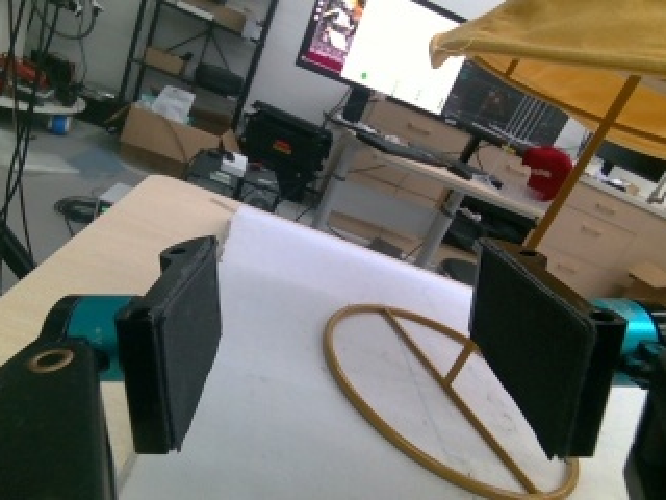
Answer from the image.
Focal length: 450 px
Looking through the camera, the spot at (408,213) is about 220 cm away.
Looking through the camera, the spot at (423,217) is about 221 cm away.
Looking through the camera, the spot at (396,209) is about 218 cm away.
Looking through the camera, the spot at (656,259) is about 312 cm away.
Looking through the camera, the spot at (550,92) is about 30 cm away.
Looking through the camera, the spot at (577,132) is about 322 cm away.
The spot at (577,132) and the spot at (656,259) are 99 cm apart.
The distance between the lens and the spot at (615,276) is 315 cm.
